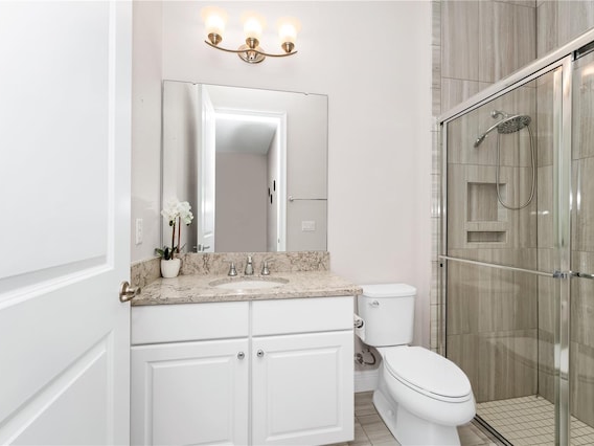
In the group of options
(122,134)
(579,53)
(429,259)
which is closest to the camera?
(122,134)

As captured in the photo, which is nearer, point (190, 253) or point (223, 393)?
point (223, 393)

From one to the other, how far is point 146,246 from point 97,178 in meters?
0.86

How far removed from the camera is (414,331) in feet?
6.91

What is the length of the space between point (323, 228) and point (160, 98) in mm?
1178

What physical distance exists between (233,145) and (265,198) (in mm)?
360

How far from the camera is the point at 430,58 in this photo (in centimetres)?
204

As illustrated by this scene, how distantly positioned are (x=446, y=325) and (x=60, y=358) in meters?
1.98

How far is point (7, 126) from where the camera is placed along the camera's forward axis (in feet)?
1.73

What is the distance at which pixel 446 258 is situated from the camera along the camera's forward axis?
2.00 metres

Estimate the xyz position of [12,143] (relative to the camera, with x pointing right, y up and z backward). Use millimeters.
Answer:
(-461, 128, -535)

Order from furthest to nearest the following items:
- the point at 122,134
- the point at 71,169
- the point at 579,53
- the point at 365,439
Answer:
the point at 365,439, the point at 579,53, the point at 122,134, the point at 71,169

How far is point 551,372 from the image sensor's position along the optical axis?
4.65ft

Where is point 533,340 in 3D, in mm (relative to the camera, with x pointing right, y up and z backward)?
(1157, -574, -1571)

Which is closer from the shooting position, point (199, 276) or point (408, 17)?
point (199, 276)

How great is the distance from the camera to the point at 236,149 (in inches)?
75.7

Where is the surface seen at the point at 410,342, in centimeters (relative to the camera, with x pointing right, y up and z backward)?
(67, -71, -192)

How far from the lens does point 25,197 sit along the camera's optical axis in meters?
0.56

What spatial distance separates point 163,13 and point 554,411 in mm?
2719

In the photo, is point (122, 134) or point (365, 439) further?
point (365, 439)

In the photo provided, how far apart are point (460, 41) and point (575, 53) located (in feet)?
3.07

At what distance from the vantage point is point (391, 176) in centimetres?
211

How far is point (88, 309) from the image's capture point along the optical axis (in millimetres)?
764
